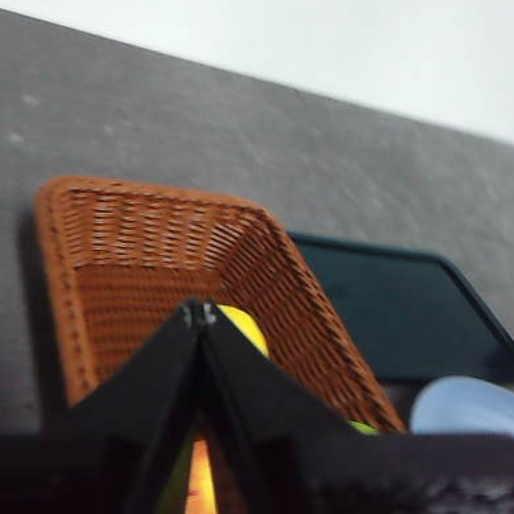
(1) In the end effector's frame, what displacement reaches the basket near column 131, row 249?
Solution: left 5 cm; down 12 cm; forward 29 cm
